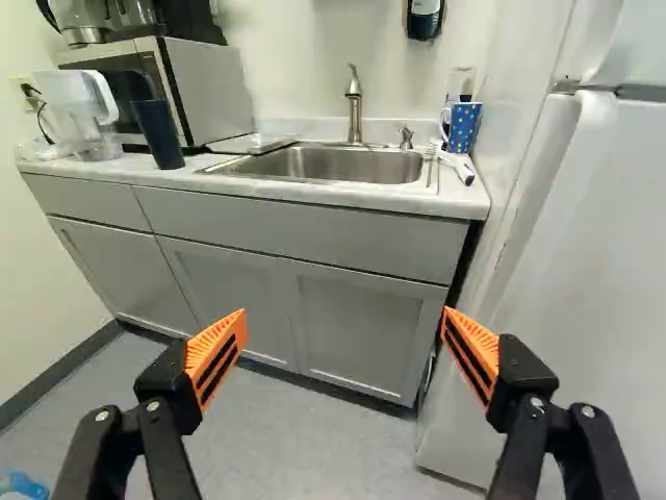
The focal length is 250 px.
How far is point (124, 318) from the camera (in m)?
1.168
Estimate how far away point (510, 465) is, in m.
0.083
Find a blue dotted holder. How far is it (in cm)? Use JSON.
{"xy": [465, 114], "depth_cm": 73.5}
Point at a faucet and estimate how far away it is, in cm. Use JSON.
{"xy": [355, 94], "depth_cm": 83.6}
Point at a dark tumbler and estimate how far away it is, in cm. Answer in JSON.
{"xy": [151, 114], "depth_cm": 59.6}
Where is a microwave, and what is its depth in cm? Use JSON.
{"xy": [198, 77], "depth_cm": 79.8}
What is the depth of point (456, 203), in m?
0.471
